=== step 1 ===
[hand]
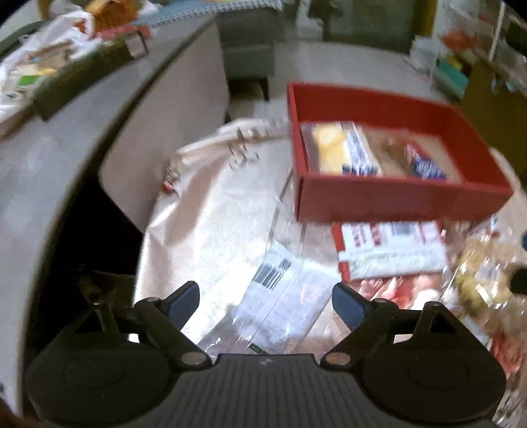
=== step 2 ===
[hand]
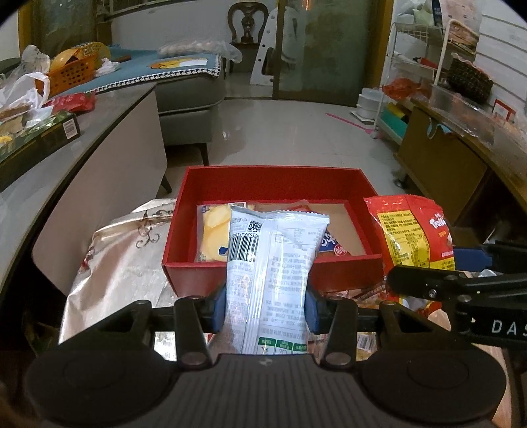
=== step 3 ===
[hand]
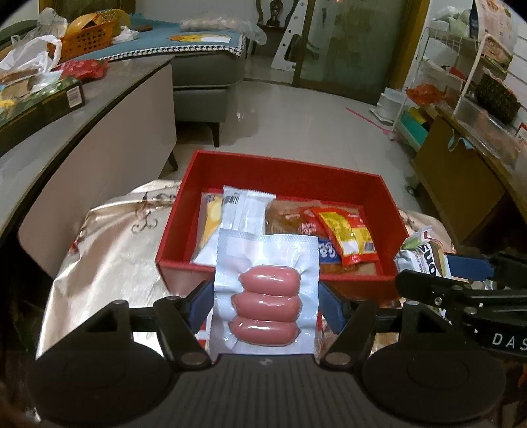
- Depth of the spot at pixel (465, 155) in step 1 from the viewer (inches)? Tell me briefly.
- Somewhere near 10.7 inches.
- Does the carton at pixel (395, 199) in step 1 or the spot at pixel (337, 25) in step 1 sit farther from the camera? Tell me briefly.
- The spot at pixel (337, 25) in step 1, I'd say.
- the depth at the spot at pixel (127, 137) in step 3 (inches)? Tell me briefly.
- Somewhere near 15.6 inches.
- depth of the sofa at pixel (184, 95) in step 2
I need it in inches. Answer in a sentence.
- I'd say 26.9 inches.
